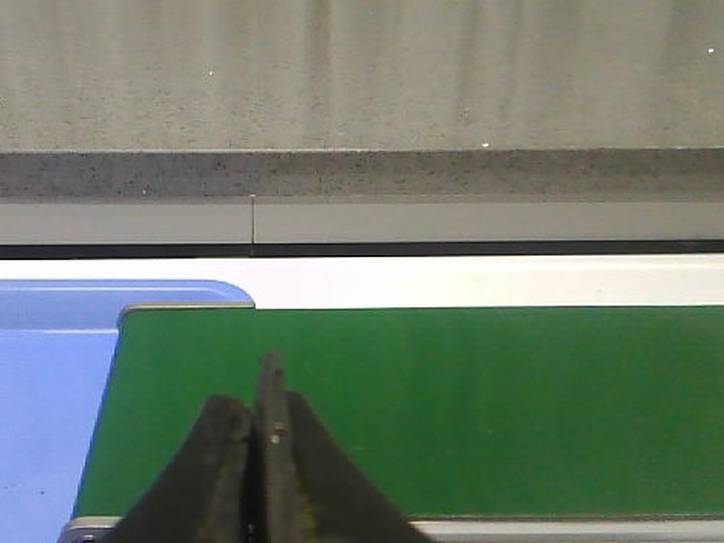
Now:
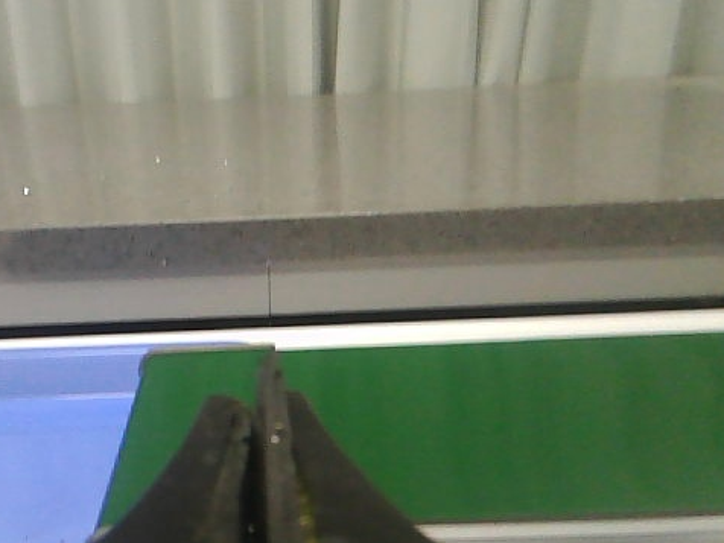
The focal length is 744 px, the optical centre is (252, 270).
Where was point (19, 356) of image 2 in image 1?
out of view
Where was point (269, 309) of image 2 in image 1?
[252, 240]
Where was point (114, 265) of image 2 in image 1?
[93, 191]
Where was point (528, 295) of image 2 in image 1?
[513, 235]
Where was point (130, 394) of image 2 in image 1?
[110, 334]
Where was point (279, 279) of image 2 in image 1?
[262, 211]
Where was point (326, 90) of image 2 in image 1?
out of view
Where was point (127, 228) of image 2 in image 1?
[105, 155]
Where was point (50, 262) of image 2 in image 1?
[26, 186]
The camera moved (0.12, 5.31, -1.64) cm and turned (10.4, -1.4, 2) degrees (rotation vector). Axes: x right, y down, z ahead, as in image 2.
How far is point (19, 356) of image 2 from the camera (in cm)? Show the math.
Same point in image 1: out of view, so can't triangulate
Depth ≈ 52.5 cm
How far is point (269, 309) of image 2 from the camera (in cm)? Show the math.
Same point in image 1: (252, 240)
Lens distortion: small
With the camera's turn undone = (252, 240) rotated by (-10.4, 1.4, -2) degrees = (272, 375)
Disparity in y = 375 − 309 = 66 px
Pixels from centre = 375 − 270 = 105 px
Depth = (focal length × move down − pixels from centre × move ahead) ÷ disparity = (744 × 5.31 − 105 × (-1.64)) ÷ 66 = (3950.64 − (-172.2)) ÷ 66 = 4122.84 ÷ 66 = 62.5 cm
